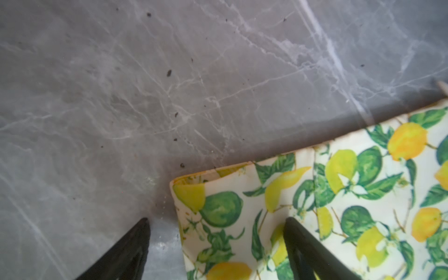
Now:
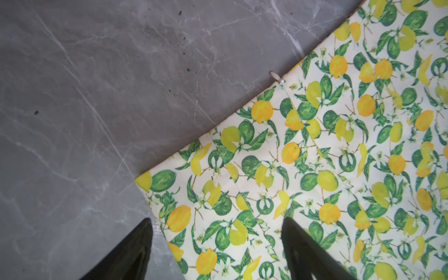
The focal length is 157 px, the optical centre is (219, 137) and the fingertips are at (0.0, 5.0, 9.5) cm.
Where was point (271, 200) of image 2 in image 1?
out of view
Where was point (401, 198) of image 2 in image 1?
out of view
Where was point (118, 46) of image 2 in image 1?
[70, 130]
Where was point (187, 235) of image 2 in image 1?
out of view
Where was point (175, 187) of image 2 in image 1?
out of view
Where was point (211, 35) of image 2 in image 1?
[220, 107]
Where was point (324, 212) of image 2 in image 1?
out of view
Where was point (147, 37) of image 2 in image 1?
[115, 115]
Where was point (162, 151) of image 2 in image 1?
out of view
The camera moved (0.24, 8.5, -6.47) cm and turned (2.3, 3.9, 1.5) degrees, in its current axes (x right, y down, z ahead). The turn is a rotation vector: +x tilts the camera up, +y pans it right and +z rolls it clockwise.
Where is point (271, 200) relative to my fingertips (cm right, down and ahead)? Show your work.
In image 1: out of view, so can't triangulate
Depth: about 17.2 cm
Right of the camera: about 5.7 cm
Down from the camera: about 6.5 cm
Offset = (right, down, depth) - fingertips = (5.7, 6.5, 17.2) - (0.0, 5.0, 9.5) = (5.7, 1.5, 7.7) cm
Is that point where the fingertips would close? no
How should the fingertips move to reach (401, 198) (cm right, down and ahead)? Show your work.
In image 1: out of view, so can't triangulate
Depth: about 18.9 cm
Right of the camera: about 21.9 cm
Down from the camera: about 6.9 cm
Offset = (right, down, depth) - fingertips = (21.9, 6.9, 18.9) - (0.0, 5.0, 9.5) = (21.9, 1.9, 9.4) cm
Is that point where the fingertips would close? no
